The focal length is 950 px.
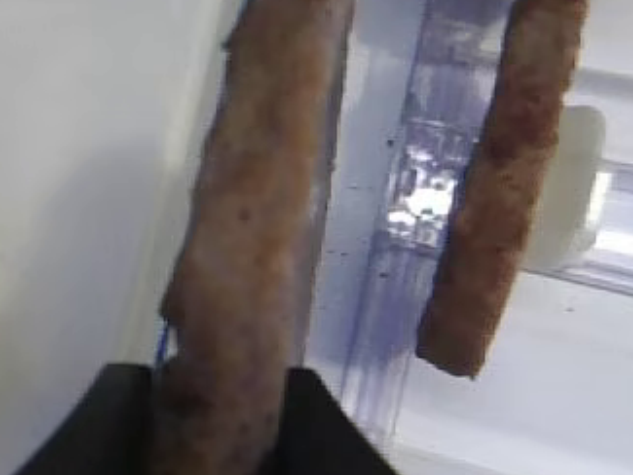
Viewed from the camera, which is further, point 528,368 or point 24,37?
point 24,37

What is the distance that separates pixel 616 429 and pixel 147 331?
13.5cm

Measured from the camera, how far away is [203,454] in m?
0.103

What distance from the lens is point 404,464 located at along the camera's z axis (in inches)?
10.83

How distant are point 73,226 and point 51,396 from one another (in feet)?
0.173

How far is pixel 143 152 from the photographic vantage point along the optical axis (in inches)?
11.46

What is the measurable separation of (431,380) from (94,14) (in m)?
0.154

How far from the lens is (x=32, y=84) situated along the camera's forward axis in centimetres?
29.8

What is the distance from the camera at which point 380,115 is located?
285 mm

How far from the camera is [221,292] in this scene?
0.341ft

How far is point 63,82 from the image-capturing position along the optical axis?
0.296m

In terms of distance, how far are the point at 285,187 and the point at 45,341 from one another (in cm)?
20.3

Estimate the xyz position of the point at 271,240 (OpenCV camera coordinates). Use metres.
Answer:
(-0.005, 0.000, 0.105)

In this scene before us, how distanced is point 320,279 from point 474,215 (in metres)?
0.105

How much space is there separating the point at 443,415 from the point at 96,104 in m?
0.141

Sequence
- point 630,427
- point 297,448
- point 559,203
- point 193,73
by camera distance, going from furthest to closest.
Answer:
1. point 193,73
2. point 630,427
3. point 559,203
4. point 297,448

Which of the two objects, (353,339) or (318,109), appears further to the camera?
(353,339)

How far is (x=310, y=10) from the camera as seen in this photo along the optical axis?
0.115 meters

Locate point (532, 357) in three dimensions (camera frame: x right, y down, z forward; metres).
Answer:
(0.060, 0.033, 0.273)

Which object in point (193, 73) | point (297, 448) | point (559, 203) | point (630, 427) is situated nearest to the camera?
point (297, 448)

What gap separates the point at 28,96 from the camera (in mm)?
298

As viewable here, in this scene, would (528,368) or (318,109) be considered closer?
(318,109)

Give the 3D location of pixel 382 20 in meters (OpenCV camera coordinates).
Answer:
(0.020, -0.065, 0.287)
